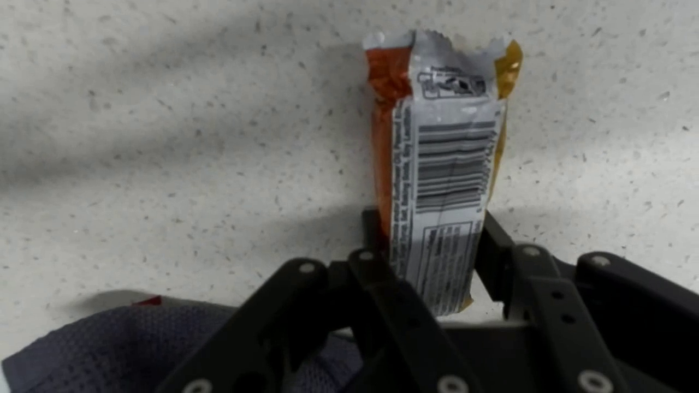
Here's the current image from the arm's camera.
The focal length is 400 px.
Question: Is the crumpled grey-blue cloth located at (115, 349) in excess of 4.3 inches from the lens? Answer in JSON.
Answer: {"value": true}

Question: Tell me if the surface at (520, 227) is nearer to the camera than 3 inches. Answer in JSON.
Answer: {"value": false}

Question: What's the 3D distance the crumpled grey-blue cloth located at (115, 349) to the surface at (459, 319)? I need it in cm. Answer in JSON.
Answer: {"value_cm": 15.6}

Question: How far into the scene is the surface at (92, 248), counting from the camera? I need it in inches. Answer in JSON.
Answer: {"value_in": 6.9}

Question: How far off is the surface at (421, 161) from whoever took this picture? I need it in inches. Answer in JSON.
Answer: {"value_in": 4.9}

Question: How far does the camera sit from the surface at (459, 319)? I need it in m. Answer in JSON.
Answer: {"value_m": 0.208}

